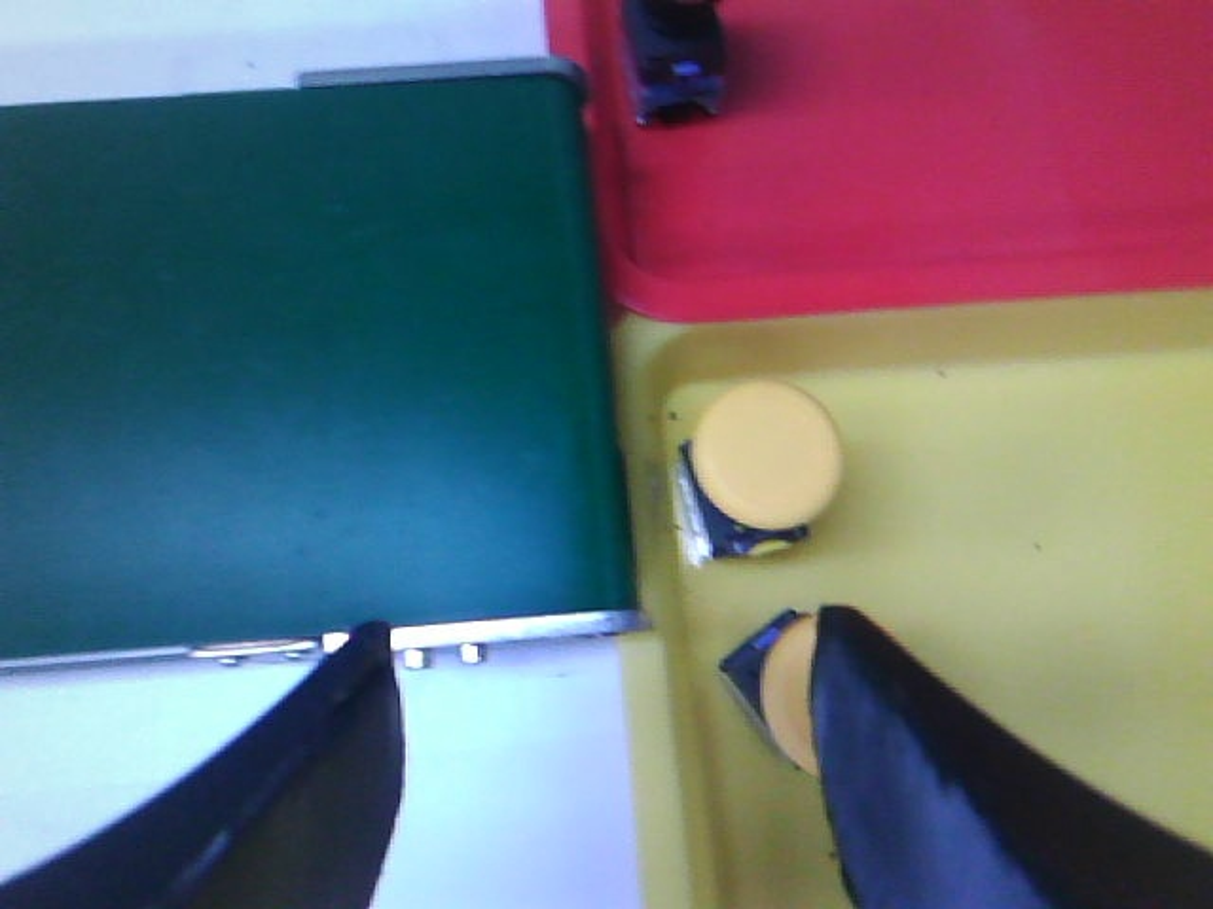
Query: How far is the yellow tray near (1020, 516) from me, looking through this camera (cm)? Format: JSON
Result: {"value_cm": 30.5}
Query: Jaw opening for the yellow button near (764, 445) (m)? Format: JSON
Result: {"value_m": 0.037}
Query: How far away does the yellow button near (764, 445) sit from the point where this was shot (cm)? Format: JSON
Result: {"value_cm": 23.3}
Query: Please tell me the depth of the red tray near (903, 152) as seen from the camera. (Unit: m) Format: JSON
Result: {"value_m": 0.338}
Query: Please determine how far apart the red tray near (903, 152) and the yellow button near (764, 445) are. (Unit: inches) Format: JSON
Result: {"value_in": 6.4}
